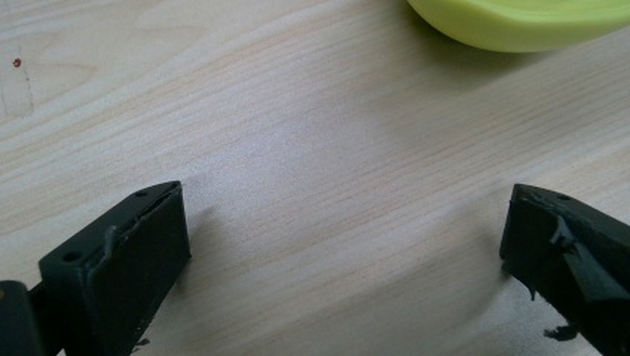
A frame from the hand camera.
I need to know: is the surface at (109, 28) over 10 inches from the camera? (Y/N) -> N.
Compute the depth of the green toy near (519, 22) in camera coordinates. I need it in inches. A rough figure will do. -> 3 inches.
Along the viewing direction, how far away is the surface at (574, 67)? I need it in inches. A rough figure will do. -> 5 inches.
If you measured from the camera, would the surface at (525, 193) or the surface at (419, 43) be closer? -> The surface at (525, 193).
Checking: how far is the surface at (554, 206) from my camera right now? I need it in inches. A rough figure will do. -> 3 inches.
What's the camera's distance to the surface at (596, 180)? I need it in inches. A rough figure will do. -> 4 inches.
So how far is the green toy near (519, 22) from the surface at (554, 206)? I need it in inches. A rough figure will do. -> 2 inches.
